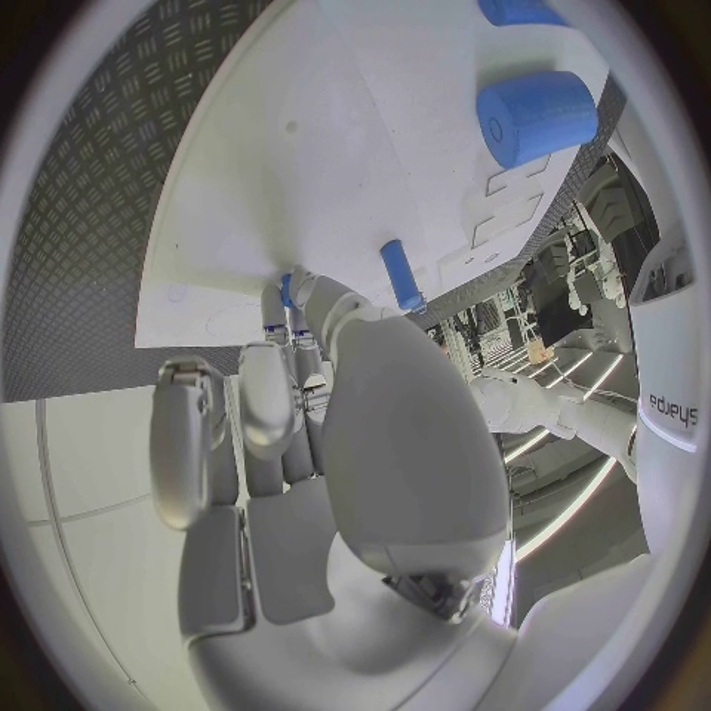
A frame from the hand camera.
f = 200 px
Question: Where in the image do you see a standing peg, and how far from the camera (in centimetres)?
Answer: (400, 276), 12.6 cm

